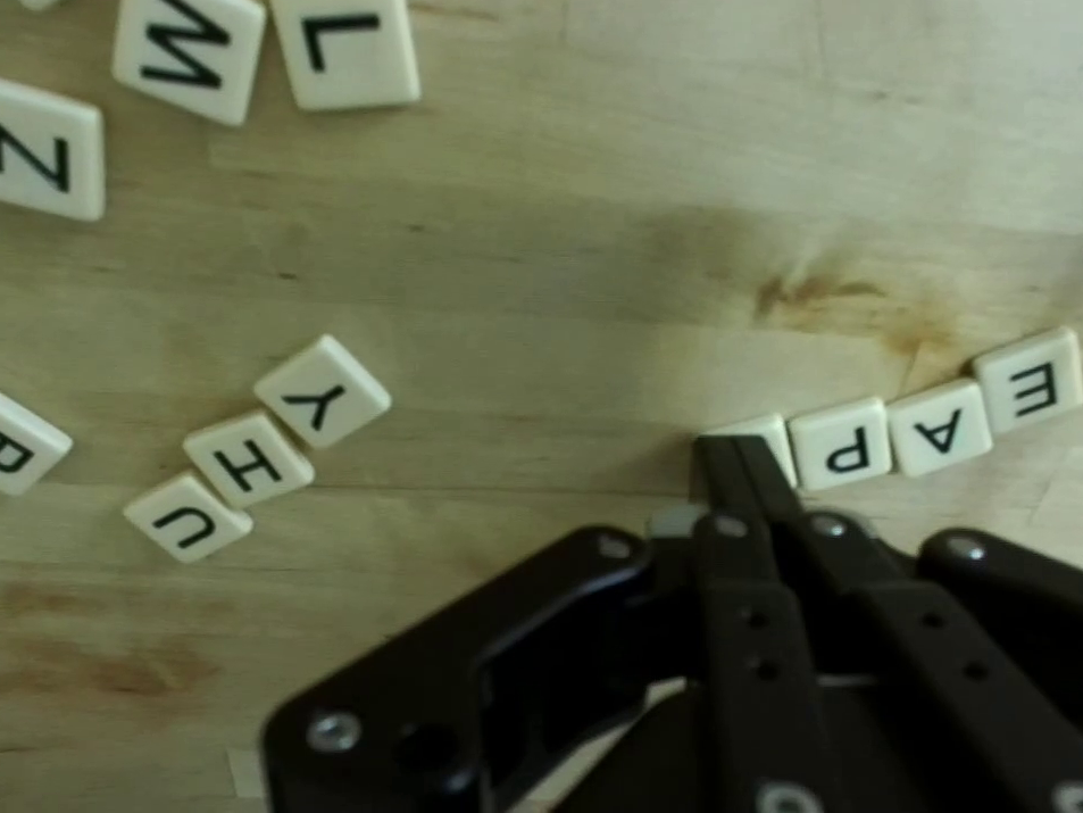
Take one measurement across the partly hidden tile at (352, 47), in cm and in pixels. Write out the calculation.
Physical span ≈ 1.9 cm
Edge pixels: (284, 53), (411, 42)
Span in pixels = √((411 − 284)² + (53 − 42)²) = 127 px
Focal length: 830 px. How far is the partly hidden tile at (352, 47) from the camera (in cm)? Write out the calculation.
Distance from the camera = focal length × physical span / span in pixels = 830 × 1.9 / 127 = 12.4 cm
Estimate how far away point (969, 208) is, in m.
0.146
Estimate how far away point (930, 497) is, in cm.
18.5
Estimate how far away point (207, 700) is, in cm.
21.5
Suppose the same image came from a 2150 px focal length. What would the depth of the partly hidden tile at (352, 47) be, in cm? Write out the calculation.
Distance from the camera = focal length × physical span / span in pixels = 2150 × 1.9 / 127 = 32.2 cm
